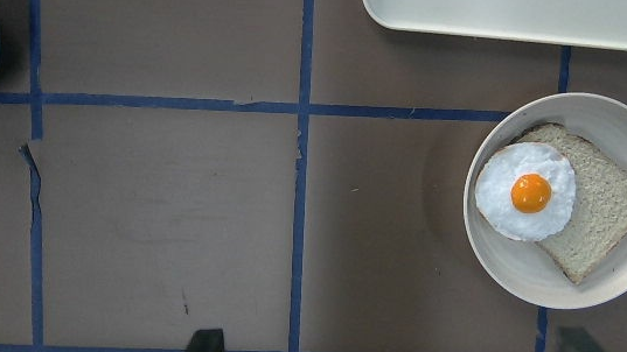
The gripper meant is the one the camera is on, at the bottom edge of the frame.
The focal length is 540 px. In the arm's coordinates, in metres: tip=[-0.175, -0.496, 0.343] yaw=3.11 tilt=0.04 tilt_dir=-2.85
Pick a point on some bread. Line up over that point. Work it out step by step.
Bread: at (613, 202)
Spot straight below the gripper: (342, 175)
Offset right in the image: about 0.250 m
Offset up in the image: about -0.025 m
Image right, in the arm's axes = (cos(yaw), sin(yaw)) = (cos(3.11), sin(3.11)) = (-1.000, 0.032)
Image up, in the arm's axes = (-sin(yaw), cos(yaw)) = (-0.032, -1.000)
Move = offset right * image right + offset up * image up = 0.250 * (-1.000, 0.032) + (-0.025) * (-0.032, -1.000) = (-0.249, 0.033) m
Target = tip + move = (-0.175, -0.496) + (-0.249, 0.033) = (-0.424, -0.463) m
Distance to move = sqrt((-0.249)^2 + 0.033^2) = 0.251 m
Lined up before moving (within 0.02 m)? 0.251 >= 0.02, so no
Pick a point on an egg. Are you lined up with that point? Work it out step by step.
Egg: at (524, 188)
Spot straight below the gripper: (342, 175)
Offset right in the image: about 0.161 m
Offset up in the image: about -0.009 m
Image right, in the arm's axes = (cos(yaw), sin(yaw)) = (cos(3.11), sin(3.11)) = (-1.000, 0.032)
Image up, in the arm's axes = (-sin(yaw), cos(yaw)) = (-0.032, -1.000)
Move = offset right * image right + offset up * image up = 0.161 * (-1.000, 0.032) + (-0.009) * (-0.032, -1.000) = (-0.161, 0.014) m
Target = tip + move = (-0.175, -0.496) + (-0.161, 0.014) = (-0.336, -0.482) m
Distance to move = sqrt((-0.161)^2 + 0.014^2) = 0.162 m
Lined up (within 0.02 m)? 0.162 >= 0.02, so no
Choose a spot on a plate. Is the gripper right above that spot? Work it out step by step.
Plate: at (603, 120)
Spot straight below the gripper: (342, 175)
Offset right in the image: about 0.240 m
Offset up in the image: about 0.050 m
Image right, in the arm's axes = (cos(yaw), sin(yaw)) = (cos(3.11), sin(3.11)) = (-1.000, 0.032)
Image up, in the arm's axes = (-sin(yaw), cos(yaw)) = (-0.032, -1.000)
Move = offset right * image right + offset up * image up = 0.240 * (-1.000, 0.032) + 0.050 * (-0.032, -1.000) = (-0.242, -0.042) m
Target = tip + move = (-0.175, -0.496) + (-0.242, -0.042) = (-0.417, -0.538) m
Distance to move = sqrt((-0.242)^2 + (-0.042)^2) = 0.246 m
Lined up (within 0.02 m)? 0.246 >= 0.02, so no
